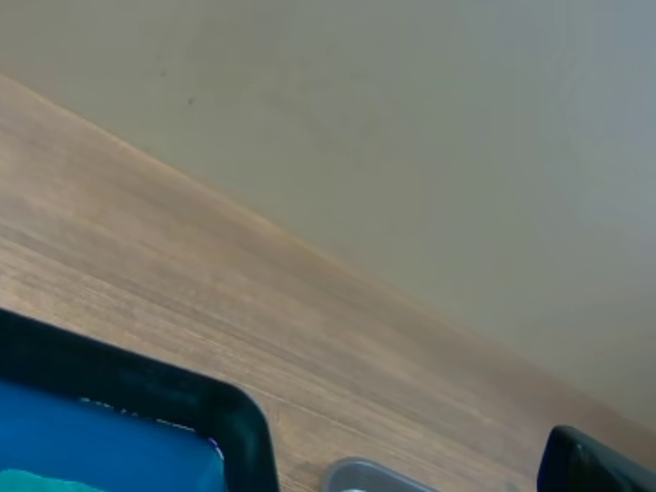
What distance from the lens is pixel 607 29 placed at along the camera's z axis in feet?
1.871

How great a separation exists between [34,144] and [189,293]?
0.194 m

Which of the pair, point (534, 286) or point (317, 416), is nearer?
point (317, 416)

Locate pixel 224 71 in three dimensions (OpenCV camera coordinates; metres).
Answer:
(-0.102, -0.170, 0.557)

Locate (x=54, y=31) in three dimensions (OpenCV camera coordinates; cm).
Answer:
(-26.1, -20.6, 52.3)

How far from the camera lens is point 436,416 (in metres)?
0.517

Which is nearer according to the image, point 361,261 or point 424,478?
point 424,478

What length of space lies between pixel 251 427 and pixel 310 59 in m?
0.376

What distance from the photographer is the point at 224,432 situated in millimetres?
314

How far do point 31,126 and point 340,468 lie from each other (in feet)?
1.272

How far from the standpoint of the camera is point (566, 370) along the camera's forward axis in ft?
2.579

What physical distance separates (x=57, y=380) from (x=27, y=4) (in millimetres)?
401

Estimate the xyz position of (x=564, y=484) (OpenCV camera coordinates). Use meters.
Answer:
(0.036, 0.036, 0.092)

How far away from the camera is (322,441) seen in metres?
0.394

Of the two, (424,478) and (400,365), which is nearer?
(424,478)

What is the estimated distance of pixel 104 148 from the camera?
1.772ft

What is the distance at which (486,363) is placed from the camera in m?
0.687

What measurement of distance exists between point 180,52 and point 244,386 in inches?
13.11

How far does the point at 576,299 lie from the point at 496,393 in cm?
17.6

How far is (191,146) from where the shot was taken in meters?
0.590

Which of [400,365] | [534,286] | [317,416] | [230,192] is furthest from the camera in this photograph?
[534,286]

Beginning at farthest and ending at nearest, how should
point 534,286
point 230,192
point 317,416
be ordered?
point 534,286 → point 230,192 → point 317,416

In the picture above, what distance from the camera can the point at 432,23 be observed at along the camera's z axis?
55.3cm
